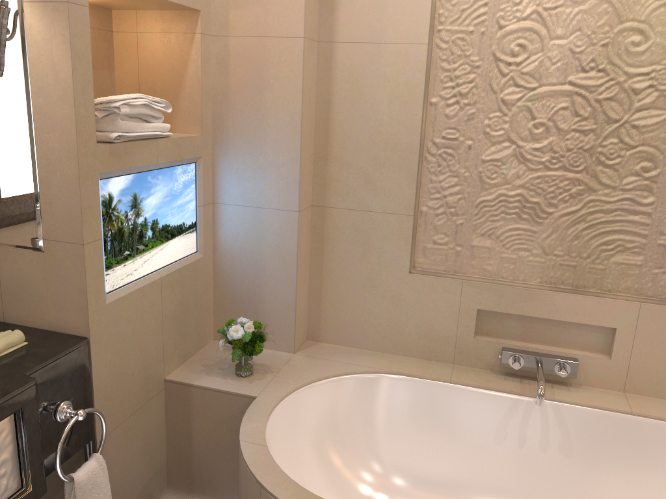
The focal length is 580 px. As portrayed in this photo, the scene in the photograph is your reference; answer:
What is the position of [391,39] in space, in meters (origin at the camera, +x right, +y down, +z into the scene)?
(0.22, -0.78, 2.14)

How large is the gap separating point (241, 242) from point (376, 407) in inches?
33.4

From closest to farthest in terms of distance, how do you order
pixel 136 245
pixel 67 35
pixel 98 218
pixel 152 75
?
pixel 67 35 < pixel 98 218 < pixel 136 245 < pixel 152 75

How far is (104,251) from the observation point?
1.75 m

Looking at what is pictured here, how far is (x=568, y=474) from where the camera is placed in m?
2.07

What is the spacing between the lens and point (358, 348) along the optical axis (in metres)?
2.47

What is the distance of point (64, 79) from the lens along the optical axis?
1.52 meters

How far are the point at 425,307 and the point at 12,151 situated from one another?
1.55 metres

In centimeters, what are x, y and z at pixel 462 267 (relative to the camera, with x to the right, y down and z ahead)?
(51, 7, 229)

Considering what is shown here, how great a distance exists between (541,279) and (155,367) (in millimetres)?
1476

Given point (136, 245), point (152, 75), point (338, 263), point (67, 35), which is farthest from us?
point (338, 263)

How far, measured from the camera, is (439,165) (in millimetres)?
2220

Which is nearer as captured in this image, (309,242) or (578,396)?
(578,396)

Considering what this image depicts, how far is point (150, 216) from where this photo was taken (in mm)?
1963

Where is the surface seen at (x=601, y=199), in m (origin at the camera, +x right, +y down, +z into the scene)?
(0.97, -0.18, 2.09)

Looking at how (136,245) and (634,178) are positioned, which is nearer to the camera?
(136,245)

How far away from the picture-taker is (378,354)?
95.4 inches

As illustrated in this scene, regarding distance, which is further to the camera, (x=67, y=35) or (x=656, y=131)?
(x=656, y=131)

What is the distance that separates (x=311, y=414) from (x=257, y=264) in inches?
24.7

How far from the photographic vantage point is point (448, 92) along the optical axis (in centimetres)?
215

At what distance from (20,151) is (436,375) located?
1.62m

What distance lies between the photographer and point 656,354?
6.99ft

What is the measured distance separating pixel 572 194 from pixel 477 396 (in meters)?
0.83
